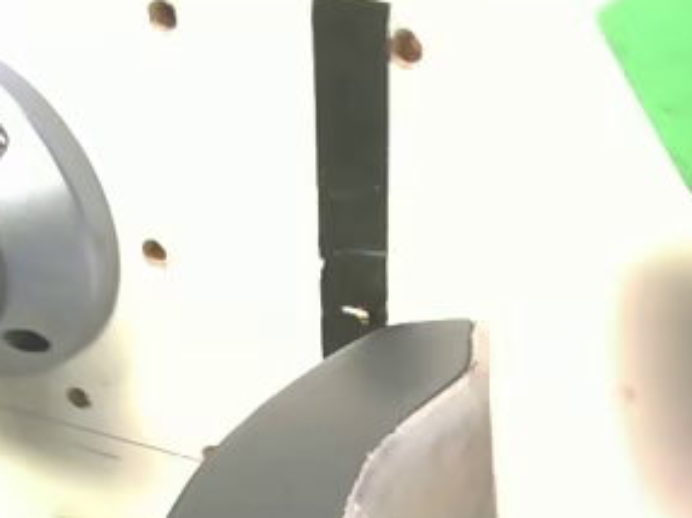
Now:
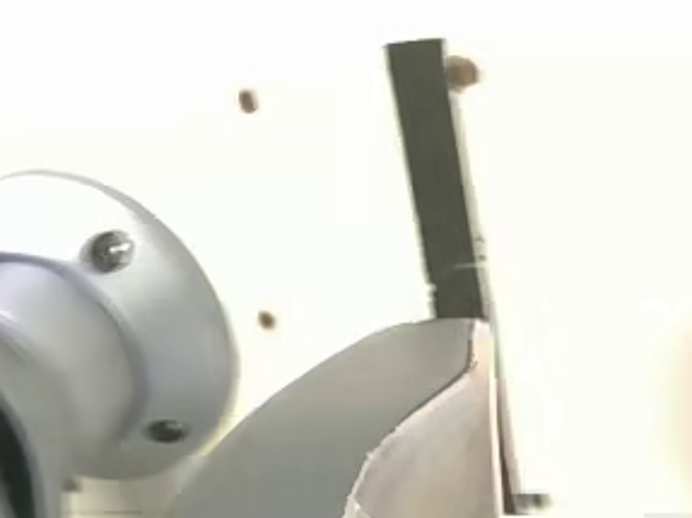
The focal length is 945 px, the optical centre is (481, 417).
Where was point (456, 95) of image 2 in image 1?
[397, 68]
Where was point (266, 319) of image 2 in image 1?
[154, 249]
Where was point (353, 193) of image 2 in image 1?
[263, 145]
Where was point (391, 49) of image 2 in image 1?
out of view
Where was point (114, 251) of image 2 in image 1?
out of view
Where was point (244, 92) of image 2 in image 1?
[162, 4]
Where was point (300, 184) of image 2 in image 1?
[208, 120]
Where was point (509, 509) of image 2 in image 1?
hidden
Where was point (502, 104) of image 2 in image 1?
[435, 93]
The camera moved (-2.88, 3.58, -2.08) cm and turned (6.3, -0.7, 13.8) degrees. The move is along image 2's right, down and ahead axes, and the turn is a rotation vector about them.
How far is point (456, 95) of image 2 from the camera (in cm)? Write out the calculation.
Match in image 1: (397, 68)
Lens distortion: small
Corrected for the turn = (397, 68) rotated by (-6.3, 0.7, -13.8) degrees = (345, 209)
Shift in y = 209 - 95 = 114 px
Pixels from centre = 209 - 417 = -208 px
Depth = (focal length · move down - pixels from centre · move ahead) / shift = (945 · 3.58 - (-208) · (-2.08)) / 114 = (3383.1 - 432.64) / 114 = 2950.46 / 114 = 25.9 cm
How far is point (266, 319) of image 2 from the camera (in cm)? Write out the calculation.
Match in image 1: (154, 249)
Lens distortion: small
Corrected for the turn = (154, 249) rotated by (-6.3, 0.7, -13.8) degrees = (152, 434)
Shift in y = 434 - 319 = 115 px
Pixels from centre = 434 - 417 = 17 px
Depth = (focal length · move down - pixels from centre · move ahead) / shift = (945 · 3.58 - 17 · (-2.08)) / 115 = (3383.1 - (-35.36)) / 115 = 3418.46 / 115 = 29.7 cm
